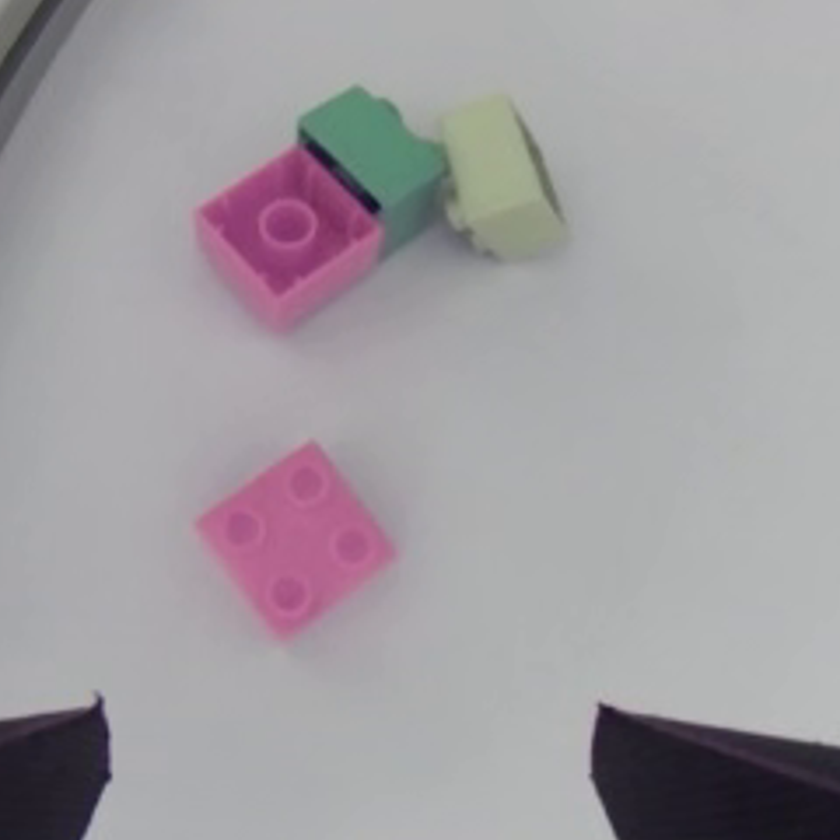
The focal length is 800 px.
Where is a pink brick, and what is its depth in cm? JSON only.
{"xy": [295, 540], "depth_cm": 16.5}
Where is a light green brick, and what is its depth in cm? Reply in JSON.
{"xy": [505, 211], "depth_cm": 17.1}
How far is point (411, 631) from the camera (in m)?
0.183
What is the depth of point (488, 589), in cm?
18.7
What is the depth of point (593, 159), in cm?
20.9
